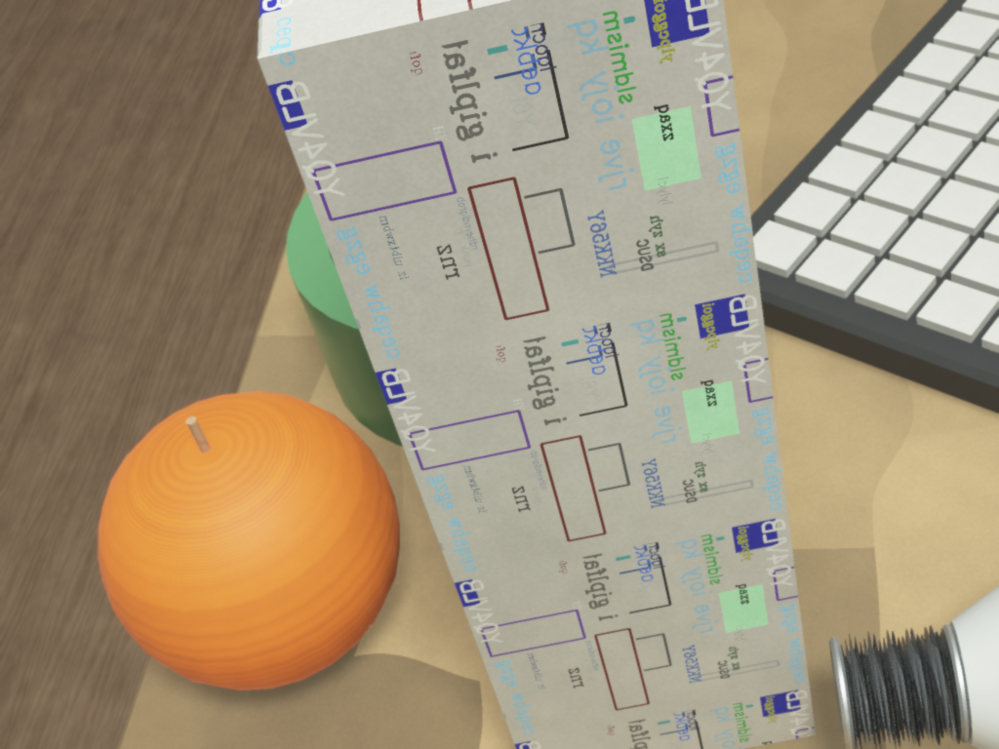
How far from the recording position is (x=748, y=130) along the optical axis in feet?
1.744

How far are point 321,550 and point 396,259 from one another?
130 millimetres

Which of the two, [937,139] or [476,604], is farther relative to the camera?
[937,139]

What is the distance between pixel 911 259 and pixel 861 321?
0.025 meters

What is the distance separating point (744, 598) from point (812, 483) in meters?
0.098

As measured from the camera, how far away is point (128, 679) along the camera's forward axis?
1.521 m

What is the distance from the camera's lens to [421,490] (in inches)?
11.82

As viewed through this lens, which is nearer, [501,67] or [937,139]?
[501,67]

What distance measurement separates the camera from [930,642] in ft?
1.113

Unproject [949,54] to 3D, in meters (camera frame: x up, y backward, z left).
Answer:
(0.102, -0.510, -0.143)

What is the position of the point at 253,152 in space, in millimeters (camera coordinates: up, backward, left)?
(287, -2078, 319)

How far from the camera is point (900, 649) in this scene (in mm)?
341

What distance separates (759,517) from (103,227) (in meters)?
1.815

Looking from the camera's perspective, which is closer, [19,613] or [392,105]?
[392,105]

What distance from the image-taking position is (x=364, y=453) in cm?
39.6

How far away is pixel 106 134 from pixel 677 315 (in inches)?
79.16

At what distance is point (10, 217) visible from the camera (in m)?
2.088

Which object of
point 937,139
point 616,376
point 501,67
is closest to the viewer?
point 501,67

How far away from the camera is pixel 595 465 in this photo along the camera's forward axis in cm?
30.0

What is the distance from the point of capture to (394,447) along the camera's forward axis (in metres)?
0.464

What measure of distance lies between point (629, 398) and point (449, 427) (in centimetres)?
3.3

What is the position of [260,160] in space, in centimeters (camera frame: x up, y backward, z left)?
(27.5, -206.2, 30.6)

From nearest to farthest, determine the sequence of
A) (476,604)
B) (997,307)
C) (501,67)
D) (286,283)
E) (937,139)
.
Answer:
(501,67), (476,604), (997,307), (937,139), (286,283)
